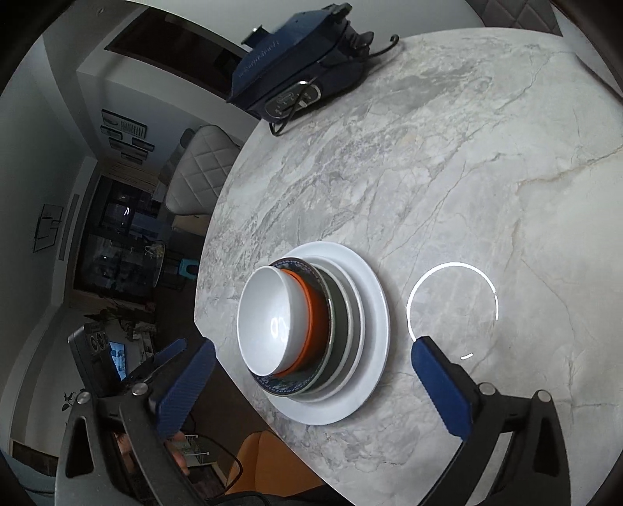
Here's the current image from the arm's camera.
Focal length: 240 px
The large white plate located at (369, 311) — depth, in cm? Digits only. 22.4
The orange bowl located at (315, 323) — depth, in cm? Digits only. 20.8
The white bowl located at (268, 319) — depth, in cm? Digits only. 27.4
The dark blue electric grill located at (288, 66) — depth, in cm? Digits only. 32.2
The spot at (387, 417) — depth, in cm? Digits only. 20.0
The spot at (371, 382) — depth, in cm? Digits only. 20.2
